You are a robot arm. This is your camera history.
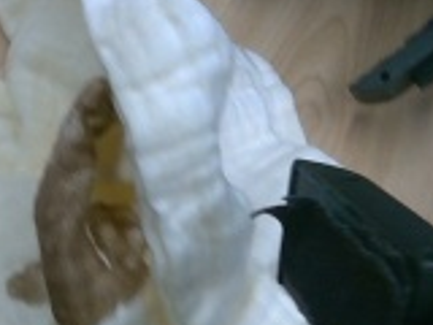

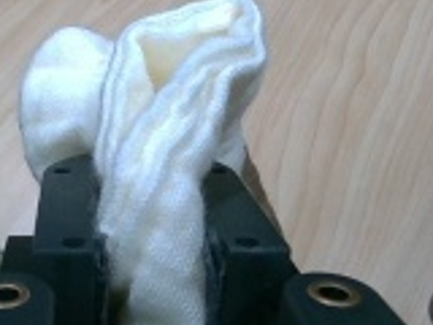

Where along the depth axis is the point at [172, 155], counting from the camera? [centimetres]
9.7 cm
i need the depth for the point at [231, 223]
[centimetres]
9.2 cm
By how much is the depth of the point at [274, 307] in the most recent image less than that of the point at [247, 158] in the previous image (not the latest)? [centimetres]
12.0 cm
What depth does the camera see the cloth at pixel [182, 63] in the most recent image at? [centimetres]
10.7 cm
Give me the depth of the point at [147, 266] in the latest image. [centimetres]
9.0 cm
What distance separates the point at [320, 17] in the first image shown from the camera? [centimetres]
27.0 cm
